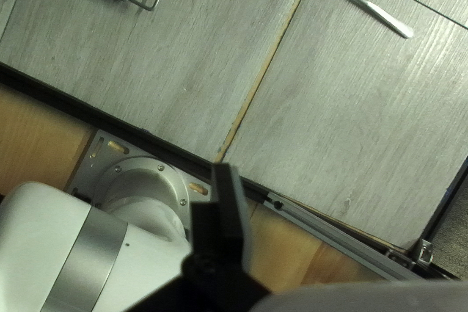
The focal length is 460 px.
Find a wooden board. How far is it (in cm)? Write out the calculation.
Location: (374, 102)
Endpoints: (274, 58), (463, 161)
Apparent span = sqrt((463 - 274)**2 + (161 - 58)**2) = 215 px
Actual span ~ 30.0 cm
Distance from the camera = focal length * actual span / apparent span = 460 * 30.0 / 215 = 64.2 cm
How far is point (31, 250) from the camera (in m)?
0.31
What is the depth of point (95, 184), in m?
0.60
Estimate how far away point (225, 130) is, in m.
0.60
